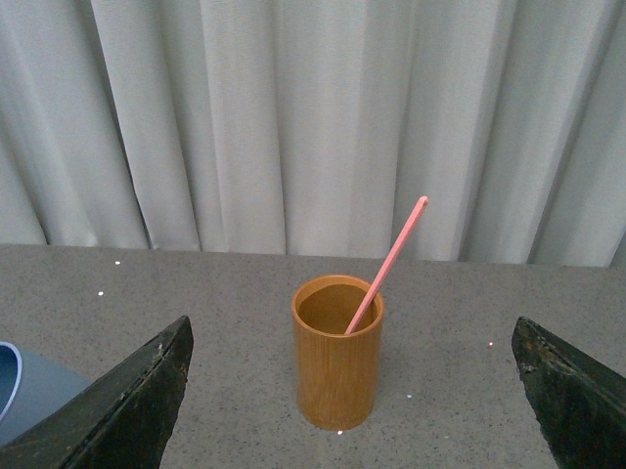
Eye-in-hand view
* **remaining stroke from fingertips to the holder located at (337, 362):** 15.4cm
